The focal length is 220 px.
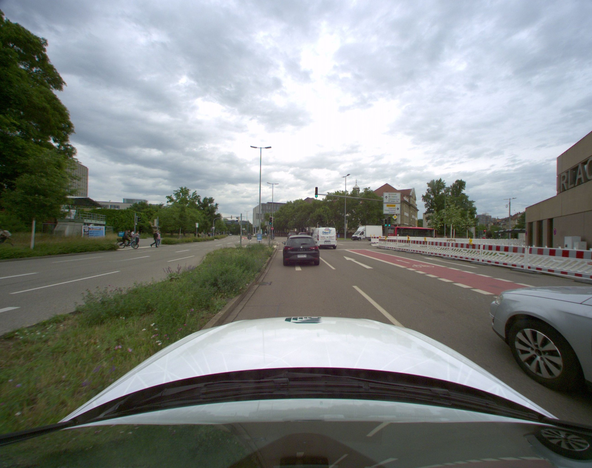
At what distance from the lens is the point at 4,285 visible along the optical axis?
21.0 feet

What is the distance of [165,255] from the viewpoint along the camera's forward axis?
1558 cm

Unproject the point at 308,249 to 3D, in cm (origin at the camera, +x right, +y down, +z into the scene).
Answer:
(37, 71, 958)

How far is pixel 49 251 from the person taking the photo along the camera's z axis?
14.3 metres

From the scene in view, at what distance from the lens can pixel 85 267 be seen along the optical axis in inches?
403

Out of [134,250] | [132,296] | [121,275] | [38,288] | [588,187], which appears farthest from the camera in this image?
[134,250]

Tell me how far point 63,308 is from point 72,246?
647 inches

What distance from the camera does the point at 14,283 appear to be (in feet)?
22.0

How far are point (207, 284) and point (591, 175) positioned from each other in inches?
848

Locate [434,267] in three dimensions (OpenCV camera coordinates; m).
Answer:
(5.82, 1.50, 9.60)

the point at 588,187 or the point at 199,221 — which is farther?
the point at 199,221

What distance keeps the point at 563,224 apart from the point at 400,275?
59.6ft

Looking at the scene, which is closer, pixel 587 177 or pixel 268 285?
pixel 268 285

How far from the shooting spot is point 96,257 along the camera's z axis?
14517mm

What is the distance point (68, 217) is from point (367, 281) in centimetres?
1971

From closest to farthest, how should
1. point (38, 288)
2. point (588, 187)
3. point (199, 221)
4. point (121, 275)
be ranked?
point (38, 288)
point (121, 275)
point (588, 187)
point (199, 221)

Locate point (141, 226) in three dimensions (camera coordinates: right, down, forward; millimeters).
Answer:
(-37358, -1423, 51995)

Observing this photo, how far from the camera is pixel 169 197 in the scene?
64341 mm

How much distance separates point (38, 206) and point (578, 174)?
34.3 metres

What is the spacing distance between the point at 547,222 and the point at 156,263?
2989 cm

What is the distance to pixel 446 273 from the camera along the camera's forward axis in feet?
27.2

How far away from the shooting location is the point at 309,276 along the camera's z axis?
26.3 feet
